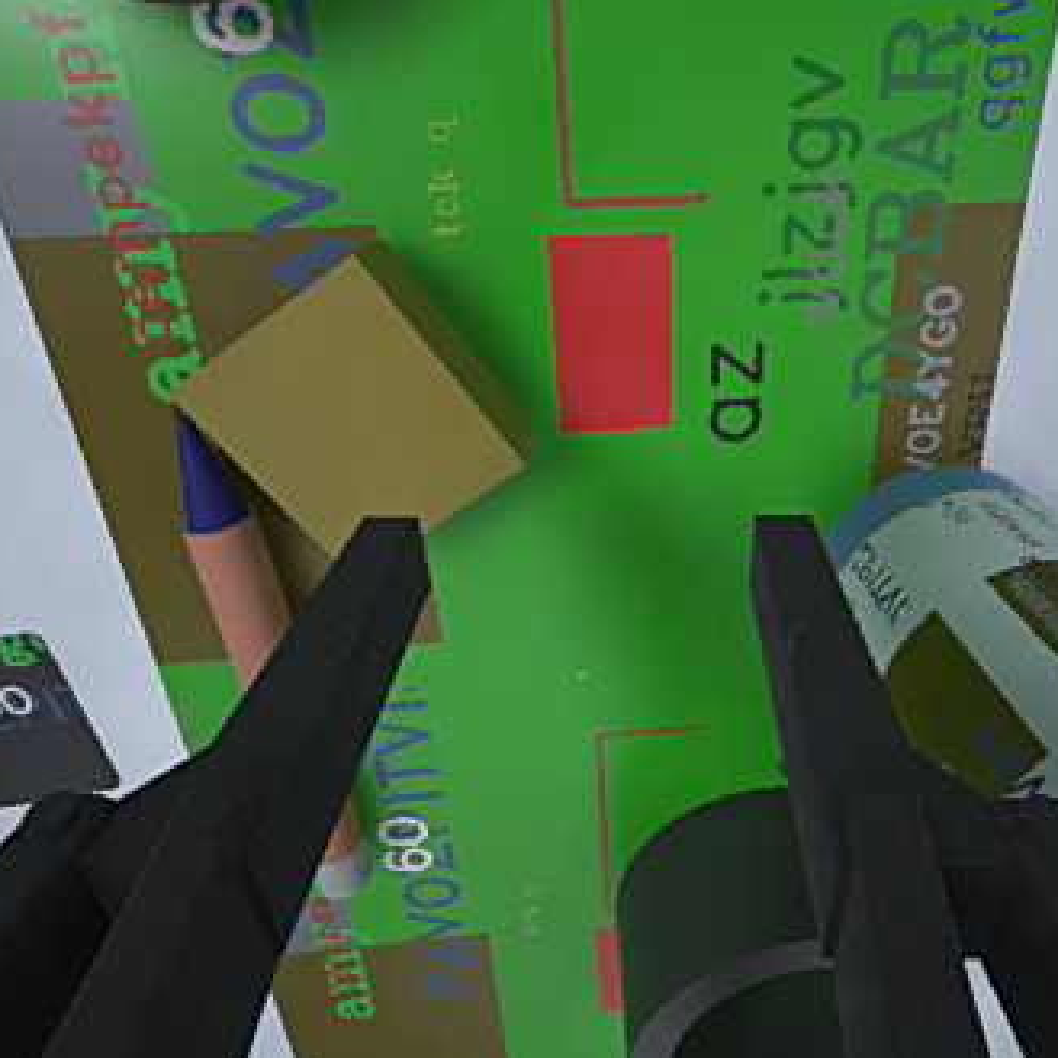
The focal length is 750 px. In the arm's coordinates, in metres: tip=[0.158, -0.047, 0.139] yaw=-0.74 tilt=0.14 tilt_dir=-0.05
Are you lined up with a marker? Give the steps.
Marker: pixel (252, 609)
Where the gripper would land: (578, 431)
Offset right in the picture ≈ -0.077 m
Offset up in the picture ≈ -0.035 m
Picture right, in the arm's axes = (cos(yaw), sin(yaw)) = (cos(-0.74), sin(-0.74)) = (0.738, -0.674)
Picture up, in the arm's axes = (-sin(yaw), cos(yaw)) = (0.674, 0.738)
Move = offset right × picture right + offset up × picture up = -0.077 × (0.738, -0.674) + (-0.035) × (0.674, 0.738) = (-0.080, 0.026) m
New position = tip + move = (0.158, -0.047) + (-0.080, 0.026) = (0.078, -0.021) m
Length of the move = √((-0.080)² + 0.026²) = 0.084 m
Lined up (within 0.02 m)? 0.084 ≥ 0.02, so no
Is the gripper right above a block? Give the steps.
Block: pixel (358, 403)
Where the gripper would land: (578, 431)
Offset right in the picture ≈ -0.042 m
Offset up in the picture ≈ 0.017 m
Picture right, in the arm's axes = (cos(yaw), sin(yaw)) = (cos(-0.74), sin(-0.74)) = (0.738, -0.674)
Picture up, in the arm's axes = (-sin(yaw), cos(yaw)) = (0.674, 0.738)
Move = offset right × picture right + offset up × picture up = -0.042 × (0.738, -0.674) + 0.017 × (0.674, 0.738) = (-0.020, 0.041) m
New position = tip + move = (0.158, -0.047) + (-0.020, 0.041) = (0.138, -0.006) m
Length of the move = √((-0.020)² + 0.041²) = 0.046 m
Lined up (within 0.02 m)? 0.046 ≥ 0.02, so no
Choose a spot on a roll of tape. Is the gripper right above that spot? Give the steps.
Roll of tape: pixel (721, 937)
Where the gripper would land: (578, 431)
Offset right in the picture ≈ 0.031 m
Offset up in the picture ≈ -0.127 m
Picture right, in the arm's axes = (cos(yaw), sin(yaw)) = (cos(-0.74), sin(-0.74)) = (0.738, -0.674)
Picture up, in the arm's axes = (-sin(yaw), cos(yaw)) = (0.674, 0.738)
Move = offset right × picture right + offset up × picture up = 0.031 × (0.738, -0.674) + (-0.127) × (0.674, 0.738) = (-0.063, -0.115) m
New position = tip + move = (0.158, -0.047) + (-0.063, -0.115) = (0.095, -0.162) m
Length of the move = √((-0.063)² + (-0.115)²) = 0.131 m
Lined up (within 0.02 m)? 0.131 ≥ 0.02, so no
